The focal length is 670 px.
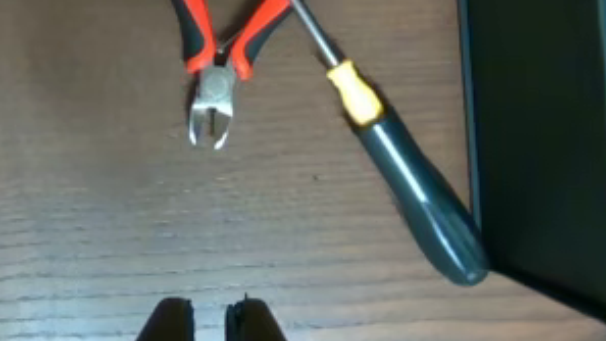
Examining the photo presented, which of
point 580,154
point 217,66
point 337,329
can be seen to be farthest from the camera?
point 337,329

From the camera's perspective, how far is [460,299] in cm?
28.2

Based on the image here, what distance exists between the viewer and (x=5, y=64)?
0.228 metres

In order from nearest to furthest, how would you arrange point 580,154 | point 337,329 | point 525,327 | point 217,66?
point 580,154 < point 217,66 < point 337,329 < point 525,327

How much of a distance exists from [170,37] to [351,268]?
0.114 meters

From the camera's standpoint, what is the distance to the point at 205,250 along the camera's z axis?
0.252m

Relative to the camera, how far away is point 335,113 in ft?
0.866

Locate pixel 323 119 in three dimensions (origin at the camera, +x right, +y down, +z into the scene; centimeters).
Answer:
(0.7, -2.0, 26.2)

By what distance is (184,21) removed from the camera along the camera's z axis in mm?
241

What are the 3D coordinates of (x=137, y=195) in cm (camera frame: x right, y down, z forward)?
(-6.2, 0.9, 24.3)

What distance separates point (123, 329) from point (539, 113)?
16.6cm

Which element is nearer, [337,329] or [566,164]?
[566,164]

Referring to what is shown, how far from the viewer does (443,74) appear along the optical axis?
0.273 metres

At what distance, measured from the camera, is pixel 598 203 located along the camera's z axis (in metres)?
0.214

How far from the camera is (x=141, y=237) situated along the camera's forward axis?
0.803 feet

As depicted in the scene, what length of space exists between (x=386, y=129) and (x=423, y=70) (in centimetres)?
3.6

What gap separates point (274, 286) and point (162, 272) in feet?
0.142

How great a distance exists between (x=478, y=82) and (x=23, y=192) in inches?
7.04

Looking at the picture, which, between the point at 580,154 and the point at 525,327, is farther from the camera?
the point at 525,327

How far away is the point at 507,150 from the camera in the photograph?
256 mm

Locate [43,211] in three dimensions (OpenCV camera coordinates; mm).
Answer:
(-94, 15, 234)

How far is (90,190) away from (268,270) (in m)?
0.074

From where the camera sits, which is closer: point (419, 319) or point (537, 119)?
point (537, 119)
